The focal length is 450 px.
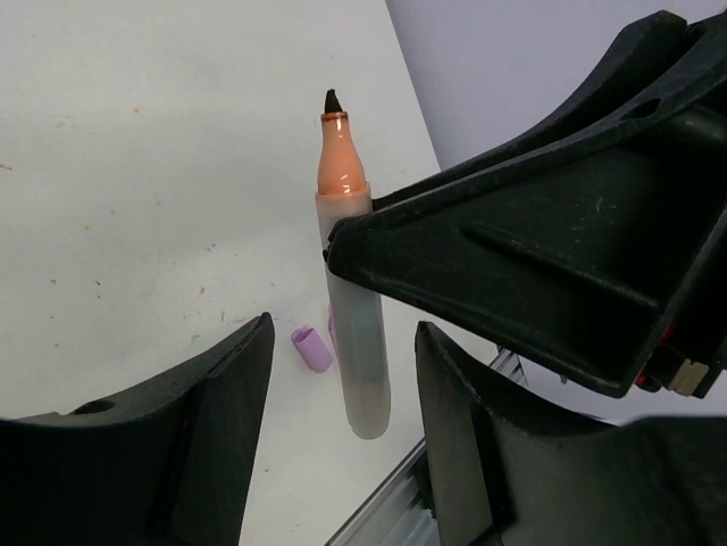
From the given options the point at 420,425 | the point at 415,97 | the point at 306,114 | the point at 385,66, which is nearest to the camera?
the point at 306,114

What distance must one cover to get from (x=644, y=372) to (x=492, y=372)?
4.6cm

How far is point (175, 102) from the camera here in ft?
1.239

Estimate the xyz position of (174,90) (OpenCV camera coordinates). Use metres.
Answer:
(-0.161, -0.159, 0.379)

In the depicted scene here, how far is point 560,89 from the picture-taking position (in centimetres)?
67.5

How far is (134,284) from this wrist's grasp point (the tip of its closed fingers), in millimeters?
231

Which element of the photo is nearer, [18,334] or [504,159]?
[504,159]

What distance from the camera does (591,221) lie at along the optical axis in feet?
0.352

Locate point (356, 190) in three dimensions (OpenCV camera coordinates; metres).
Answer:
(-0.002, -0.022, 0.117)

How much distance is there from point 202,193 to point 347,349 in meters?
0.294

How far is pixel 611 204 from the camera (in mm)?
106

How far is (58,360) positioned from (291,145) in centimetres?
30.4

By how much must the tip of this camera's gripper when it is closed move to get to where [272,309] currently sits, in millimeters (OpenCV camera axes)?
(-76, 13, 259)

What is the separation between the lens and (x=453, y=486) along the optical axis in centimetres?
8.8

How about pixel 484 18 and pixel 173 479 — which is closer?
pixel 173 479

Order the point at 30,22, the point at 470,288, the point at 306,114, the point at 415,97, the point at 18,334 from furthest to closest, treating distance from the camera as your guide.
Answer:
the point at 415,97, the point at 306,114, the point at 30,22, the point at 18,334, the point at 470,288

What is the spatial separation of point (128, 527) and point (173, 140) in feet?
1.176

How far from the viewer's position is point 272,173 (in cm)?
44.6

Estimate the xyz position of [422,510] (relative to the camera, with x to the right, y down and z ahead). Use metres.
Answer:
(0.069, 0.270, 0.510)

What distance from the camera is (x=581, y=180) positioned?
0.105 metres

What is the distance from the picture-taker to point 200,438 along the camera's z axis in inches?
3.35

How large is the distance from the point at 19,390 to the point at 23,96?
18.9 cm

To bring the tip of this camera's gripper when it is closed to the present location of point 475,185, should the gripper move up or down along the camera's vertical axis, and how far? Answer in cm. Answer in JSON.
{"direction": "up", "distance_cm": 3.9}

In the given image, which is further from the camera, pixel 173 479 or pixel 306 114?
pixel 306 114

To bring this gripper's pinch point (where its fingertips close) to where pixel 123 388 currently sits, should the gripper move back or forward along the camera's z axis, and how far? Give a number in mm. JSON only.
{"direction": "forward", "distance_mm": 147}

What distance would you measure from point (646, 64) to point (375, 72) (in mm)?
583

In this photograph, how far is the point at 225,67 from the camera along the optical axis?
0.429 m
